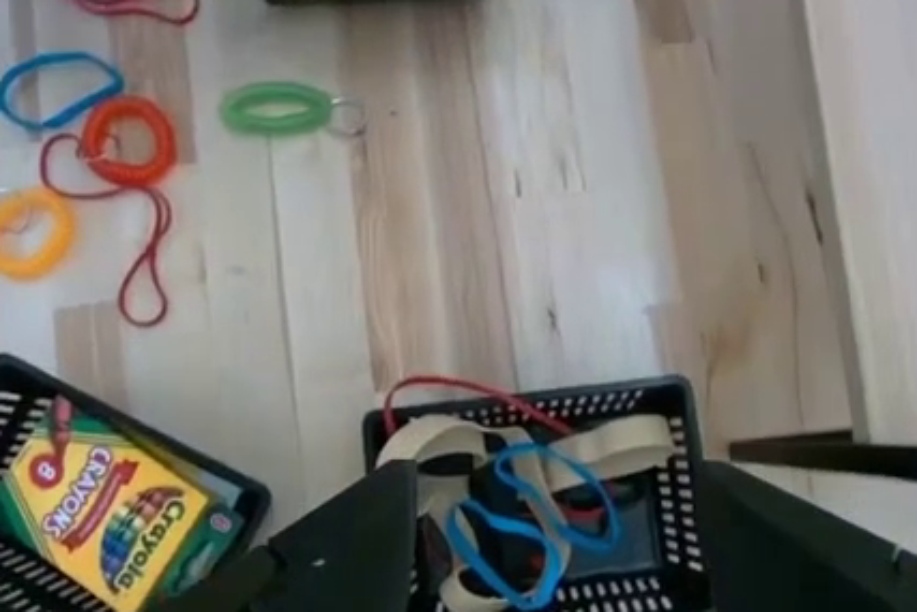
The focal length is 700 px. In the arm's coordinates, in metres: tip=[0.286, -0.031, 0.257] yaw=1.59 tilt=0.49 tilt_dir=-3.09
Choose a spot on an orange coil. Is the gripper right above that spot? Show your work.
Orange coil: at (119, 108)
Going straight down, the gripper lands at: (521, 470)
Offset right in the image ~ -0.230 m
Offset up in the image ~ 0.205 m
Image right, in the arm's axes = (cos(yaw), sin(yaw)) = (cos(1.59), sin(1.59)) = (-0.019, 1.000)
Image up, in the arm's axes = (-sin(yaw), cos(yaw)) = (-1.000, -0.019)
Move = offset right * image right + offset up * image up = -0.230 * (-0.019, 1.000) + 0.205 * (-1.000, -0.019) = (-0.201, -0.234) m
New position = tip + move = (0.286, -0.031) + (-0.201, -0.234) = (0.085, -0.265) m
Distance to move = sqrt((-0.201)**2 + (-0.234)**2) = 0.308 m
Lined up (within 0.02 m)? 0.308 >= 0.02, so no
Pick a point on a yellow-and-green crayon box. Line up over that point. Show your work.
Yellow-and-green crayon box: at (134, 529)
Going straight down, the gripper lands at: (521, 470)
Offset right in the image ~ -0.192 m
Offset up in the image ~ -0.029 m
Image right, in the arm's axes = (cos(yaw), sin(yaw)) = (cos(1.59), sin(1.59)) = (-0.019, 1.000)
Image up, in the arm's axes = (-sin(yaw), cos(yaw)) = (-1.000, -0.019)
Move = offset right * image right + offset up * image up = -0.192 * (-0.019, 1.000) + (-0.029) * (-1.000, -0.019) = (0.033, -0.191) m
New position = tip + move = (0.286, -0.031) + (0.033, -0.191) = (0.319, -0.222) m
Distance to move = sqrt(0.033**2 + (-0.191)**2) = 0.194 m
Lined up already (within 0.02 m)? 0.194 >= 0.02, so no
